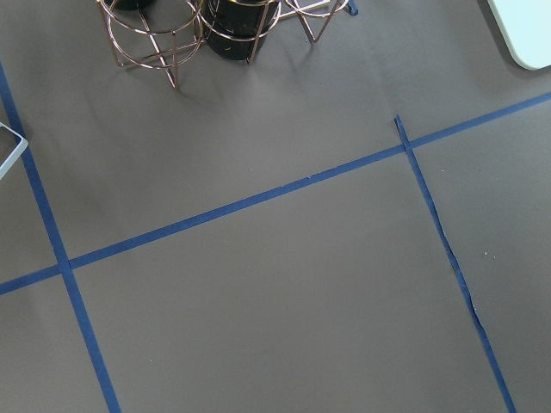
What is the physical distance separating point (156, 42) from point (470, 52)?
399 mm

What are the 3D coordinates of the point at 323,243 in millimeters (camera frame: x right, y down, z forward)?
(53, 39, 447)

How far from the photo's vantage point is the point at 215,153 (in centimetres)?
43.2

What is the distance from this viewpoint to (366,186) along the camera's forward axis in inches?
18.44

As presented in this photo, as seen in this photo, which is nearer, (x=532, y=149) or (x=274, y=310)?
(x=274, y=310)

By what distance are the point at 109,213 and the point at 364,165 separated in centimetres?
28.5

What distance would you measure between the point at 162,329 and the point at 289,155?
0.227m

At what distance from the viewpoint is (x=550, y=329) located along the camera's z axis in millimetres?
502

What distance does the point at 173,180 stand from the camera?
1.372 ft

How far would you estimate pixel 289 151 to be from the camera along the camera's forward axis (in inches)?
17.79

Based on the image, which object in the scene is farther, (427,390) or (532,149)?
(532,149)

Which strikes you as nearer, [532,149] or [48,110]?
[48,110]

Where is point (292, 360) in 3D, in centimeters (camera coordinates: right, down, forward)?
(1.7, 15.9, 42.2)

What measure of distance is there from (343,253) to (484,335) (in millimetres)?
204

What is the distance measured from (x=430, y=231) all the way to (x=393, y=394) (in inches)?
7.49

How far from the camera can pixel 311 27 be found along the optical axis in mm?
478

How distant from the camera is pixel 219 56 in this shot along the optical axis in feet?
1.468

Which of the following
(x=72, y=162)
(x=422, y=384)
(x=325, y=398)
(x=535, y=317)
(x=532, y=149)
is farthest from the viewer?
(x=532, y=149)

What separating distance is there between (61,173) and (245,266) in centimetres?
20.5

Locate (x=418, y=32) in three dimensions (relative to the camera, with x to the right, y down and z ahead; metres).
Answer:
(0.184, -0.227, 0.514)

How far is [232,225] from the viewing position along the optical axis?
0.426m

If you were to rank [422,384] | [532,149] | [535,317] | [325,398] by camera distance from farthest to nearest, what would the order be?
[532,149] → [535,317] → [422,384] → [325,398]

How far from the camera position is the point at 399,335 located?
1.489ft
